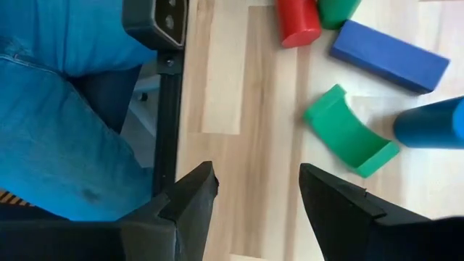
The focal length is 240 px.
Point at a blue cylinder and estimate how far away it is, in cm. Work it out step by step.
Pixel: (429, 124)
Opposite edges: (428, 104), (428, 147)
Size in the image = 147 − 104 = 43 px
Real size ≈ 2.6 cm
Distance from the camera = focal length × real size / size in the image = 240 × 2.6 / 43 = 14.5 cm
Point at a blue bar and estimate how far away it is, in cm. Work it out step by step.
Pixel: (396, 61)
Opposite edges: (337, 38), (439, 79)
Size in the image = √((439 − 337)² + (79 − 38)²) = 110 px
Real size ≈ 7.4 cm
Distance from the camera = focal length × real size / size in the image = 240 × 7.4 / 110 = 16.1 cm
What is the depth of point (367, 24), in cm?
18.3
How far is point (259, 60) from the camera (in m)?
0.197
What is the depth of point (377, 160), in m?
0.152
